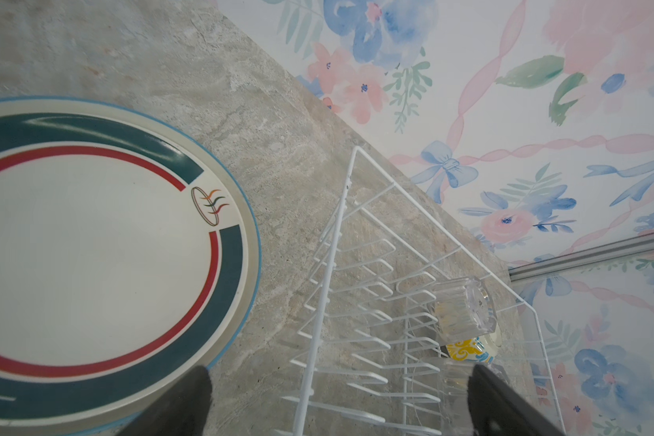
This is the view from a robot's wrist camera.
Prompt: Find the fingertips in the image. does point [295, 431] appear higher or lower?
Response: Point [295, 431] is lower in the image.

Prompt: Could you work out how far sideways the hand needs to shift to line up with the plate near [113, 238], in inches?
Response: Probably 6.4 inches to the left.

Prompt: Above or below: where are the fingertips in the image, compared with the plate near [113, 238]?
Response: In the image, the fingertips are below the plate near [113, 238].

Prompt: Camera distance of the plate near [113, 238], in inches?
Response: It's about 7.5 inches away.

